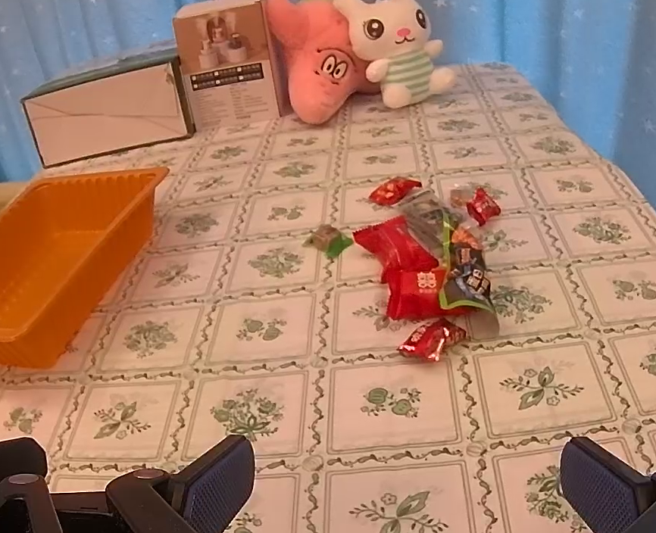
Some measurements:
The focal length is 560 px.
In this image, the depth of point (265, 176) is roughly 66 cm.
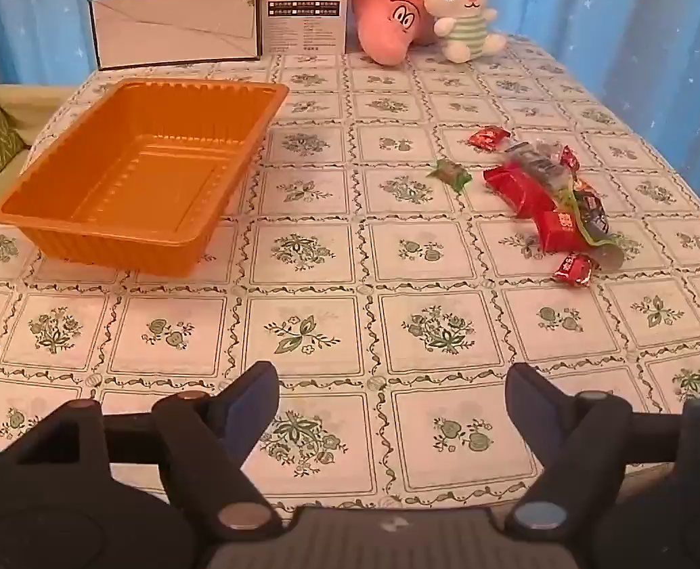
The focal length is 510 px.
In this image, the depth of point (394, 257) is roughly 42 cm.
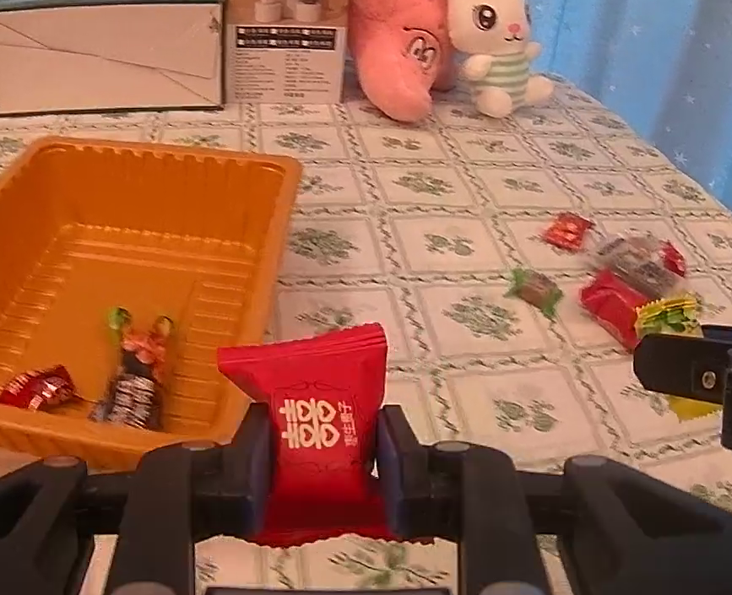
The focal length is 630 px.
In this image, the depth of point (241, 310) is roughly 40 cm.
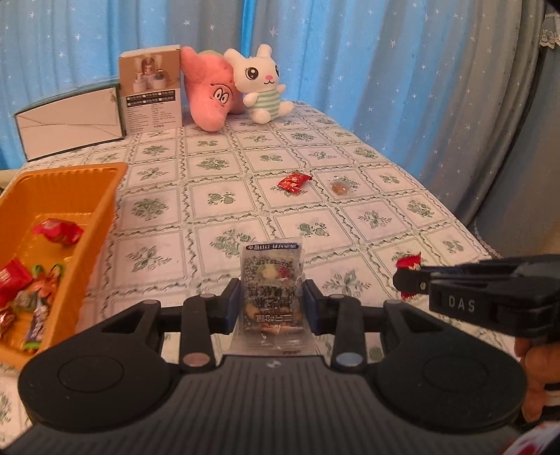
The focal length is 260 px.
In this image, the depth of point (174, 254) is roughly 27 cm.
